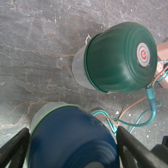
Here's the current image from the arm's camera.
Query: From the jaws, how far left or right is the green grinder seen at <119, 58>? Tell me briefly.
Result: 5 cm to the right.
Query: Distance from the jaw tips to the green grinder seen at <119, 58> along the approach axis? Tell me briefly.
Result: Still 4 cm.
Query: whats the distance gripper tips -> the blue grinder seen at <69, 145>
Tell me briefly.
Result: 3 cm.
